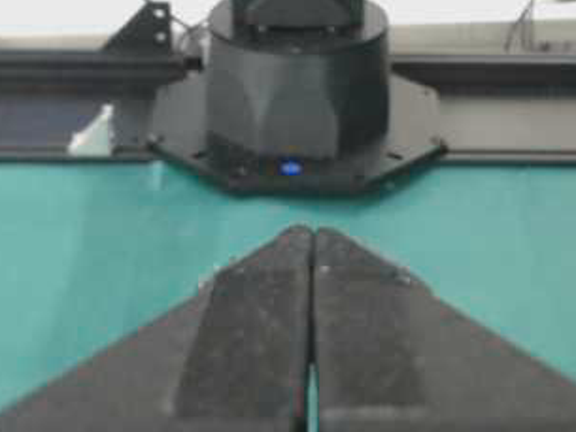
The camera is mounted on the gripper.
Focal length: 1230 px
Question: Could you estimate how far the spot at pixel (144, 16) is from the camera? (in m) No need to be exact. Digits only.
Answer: 0.97

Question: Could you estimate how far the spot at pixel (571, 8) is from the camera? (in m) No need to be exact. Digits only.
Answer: 1.15

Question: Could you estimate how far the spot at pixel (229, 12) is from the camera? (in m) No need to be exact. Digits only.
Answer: 0.81

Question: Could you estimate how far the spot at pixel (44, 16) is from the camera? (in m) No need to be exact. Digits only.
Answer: 1.09

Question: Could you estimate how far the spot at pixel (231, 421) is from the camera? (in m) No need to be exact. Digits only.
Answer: 0.10

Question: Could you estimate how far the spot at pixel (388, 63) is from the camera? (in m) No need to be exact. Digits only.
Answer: 0.81

